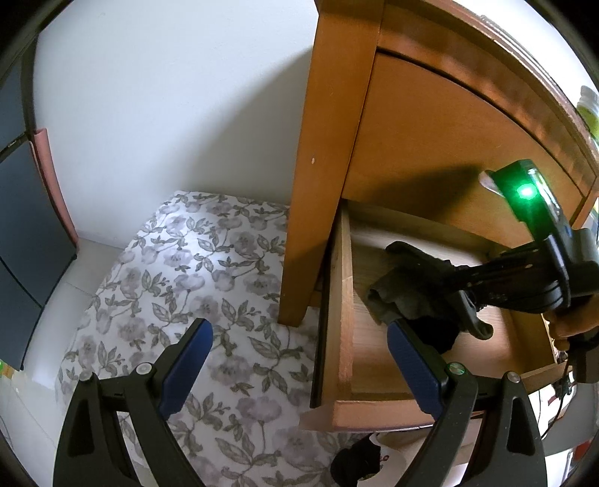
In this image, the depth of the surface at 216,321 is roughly 15.6 in.
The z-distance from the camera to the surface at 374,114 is 6.1 in.
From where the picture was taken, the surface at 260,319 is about 16.1 in away.
